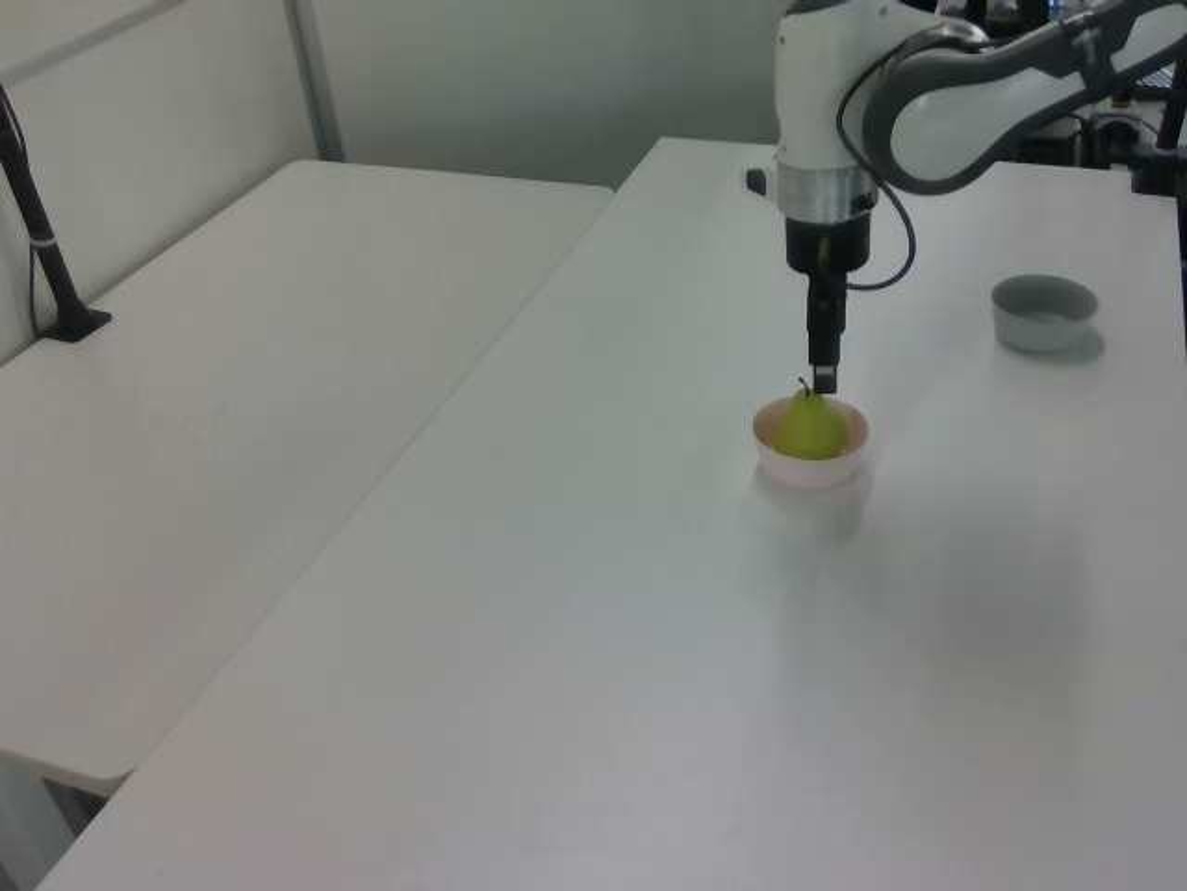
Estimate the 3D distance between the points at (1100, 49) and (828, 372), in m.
0.355
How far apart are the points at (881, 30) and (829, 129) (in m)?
0.083
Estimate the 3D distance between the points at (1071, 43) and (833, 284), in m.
0.286
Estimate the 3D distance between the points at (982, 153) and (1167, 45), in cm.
13.5
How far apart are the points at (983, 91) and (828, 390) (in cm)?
32.3
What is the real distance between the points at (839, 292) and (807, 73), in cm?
20.8
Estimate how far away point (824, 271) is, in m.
0.998
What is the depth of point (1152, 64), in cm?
78.0
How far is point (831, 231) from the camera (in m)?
0.977
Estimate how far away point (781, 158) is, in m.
0.968
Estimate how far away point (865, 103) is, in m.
0.912
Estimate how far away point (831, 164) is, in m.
0.935
